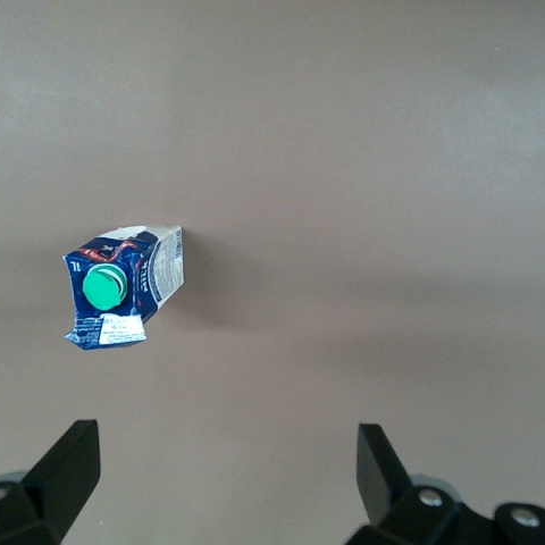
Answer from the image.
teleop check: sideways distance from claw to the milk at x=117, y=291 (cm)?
Left: 9.5 centimeters.
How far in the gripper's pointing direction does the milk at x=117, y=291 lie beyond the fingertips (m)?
0.169 meters.
